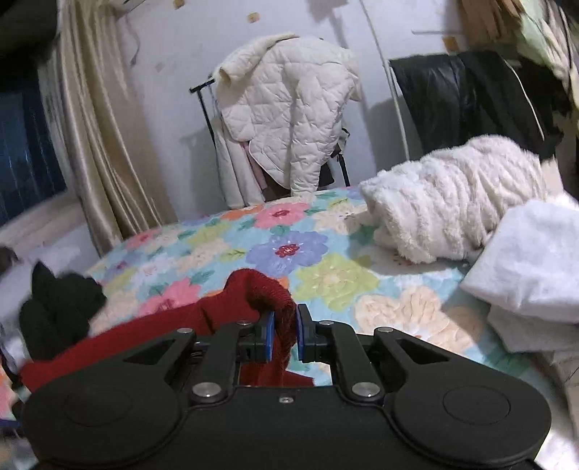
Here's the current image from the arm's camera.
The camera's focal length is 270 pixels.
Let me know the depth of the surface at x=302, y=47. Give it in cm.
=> 76.9 cm from the camera.
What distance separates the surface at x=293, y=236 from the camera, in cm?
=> It's about 54.7 cm away.
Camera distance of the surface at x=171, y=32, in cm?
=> Around 108.7 cm.
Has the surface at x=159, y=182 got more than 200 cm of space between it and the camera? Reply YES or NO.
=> NO
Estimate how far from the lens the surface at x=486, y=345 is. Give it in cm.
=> Roughly 20.0 cm from the viewpoint.
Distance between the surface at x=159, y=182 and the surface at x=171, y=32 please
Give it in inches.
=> It comes to 37.2 in.
